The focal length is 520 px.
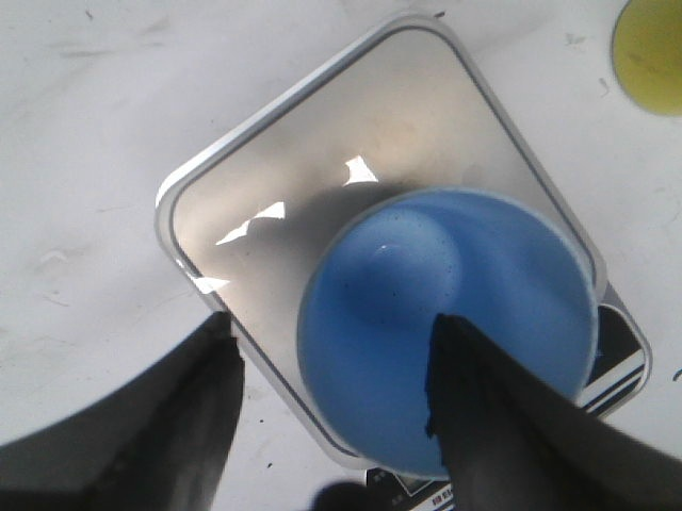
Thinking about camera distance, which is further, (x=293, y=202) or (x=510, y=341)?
(x=293, y=202)

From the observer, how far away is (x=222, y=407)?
4.21 inches

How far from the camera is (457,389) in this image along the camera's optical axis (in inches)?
4.24

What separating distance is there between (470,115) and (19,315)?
21.9 cm

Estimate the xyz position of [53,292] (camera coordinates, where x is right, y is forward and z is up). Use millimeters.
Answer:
(-132, 241, -28)

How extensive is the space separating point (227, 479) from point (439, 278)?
146mm

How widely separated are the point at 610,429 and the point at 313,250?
0.144m

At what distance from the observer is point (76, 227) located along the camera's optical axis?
0.239 meters

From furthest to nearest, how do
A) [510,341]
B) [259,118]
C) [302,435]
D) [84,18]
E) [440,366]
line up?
1. [302,435]
2. [84,18]
3. [259,118]
4. [510,341]
5. [440,366]

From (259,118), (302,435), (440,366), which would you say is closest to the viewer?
(440,366)

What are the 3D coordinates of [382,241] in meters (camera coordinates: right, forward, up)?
(0.016, 0.210, -0.004)

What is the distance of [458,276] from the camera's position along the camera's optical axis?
20.7cm

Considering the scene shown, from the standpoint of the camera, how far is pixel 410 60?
0.205 meters

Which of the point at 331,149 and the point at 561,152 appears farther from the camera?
the point at 561,152

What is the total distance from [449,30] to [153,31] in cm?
12.8

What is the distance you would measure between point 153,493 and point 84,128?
201mm

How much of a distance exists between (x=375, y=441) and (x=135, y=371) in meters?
0.151

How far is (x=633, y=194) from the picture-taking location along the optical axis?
0.830 feet

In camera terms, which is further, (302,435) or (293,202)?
(302,435)

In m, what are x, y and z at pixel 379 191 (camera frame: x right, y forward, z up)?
(0.015, 0.209, 0.016)

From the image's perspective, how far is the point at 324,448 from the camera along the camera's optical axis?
0.222 metres

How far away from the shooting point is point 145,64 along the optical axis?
9.19 inches

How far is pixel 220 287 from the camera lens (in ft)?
0.687
